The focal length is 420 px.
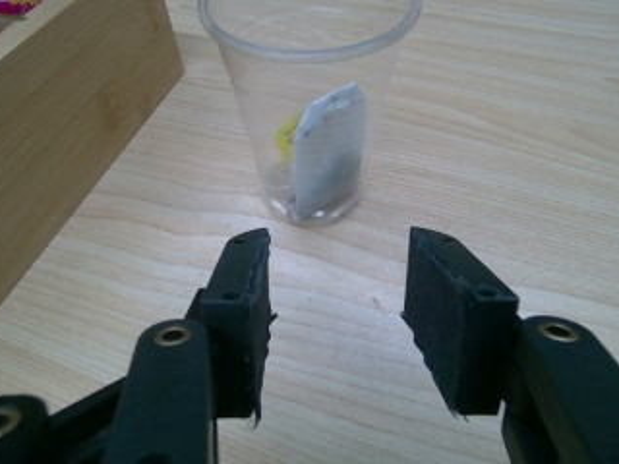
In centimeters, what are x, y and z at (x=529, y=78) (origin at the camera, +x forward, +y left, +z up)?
(25.7, -13.4, 9.4)

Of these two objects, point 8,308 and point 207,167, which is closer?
point 8,308

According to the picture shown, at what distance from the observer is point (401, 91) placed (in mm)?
251

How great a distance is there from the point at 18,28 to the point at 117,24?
4.8 centimetres

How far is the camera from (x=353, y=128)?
0.157 m

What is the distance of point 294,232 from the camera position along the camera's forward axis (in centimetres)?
19.4

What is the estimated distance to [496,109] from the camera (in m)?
0.241

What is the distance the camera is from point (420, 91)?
0.251m

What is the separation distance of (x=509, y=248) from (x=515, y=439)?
0.136 metres

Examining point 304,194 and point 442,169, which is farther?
point 442,169

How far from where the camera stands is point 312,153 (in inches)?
6.38

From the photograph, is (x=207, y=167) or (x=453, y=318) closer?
(x=453, y=318)

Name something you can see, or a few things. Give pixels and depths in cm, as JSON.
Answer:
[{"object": "tea bag", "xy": [329, 157], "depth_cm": 16.6}, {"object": "plastic cup", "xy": [314, 107], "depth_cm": 13.9}]

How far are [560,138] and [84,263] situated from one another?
9.77 inches

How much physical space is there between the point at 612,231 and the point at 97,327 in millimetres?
229

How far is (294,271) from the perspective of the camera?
18.2 cm

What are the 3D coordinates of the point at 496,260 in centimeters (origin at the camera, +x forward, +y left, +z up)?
(18.5, -8.2, -1.2)

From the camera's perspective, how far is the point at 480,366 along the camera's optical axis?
73 mm
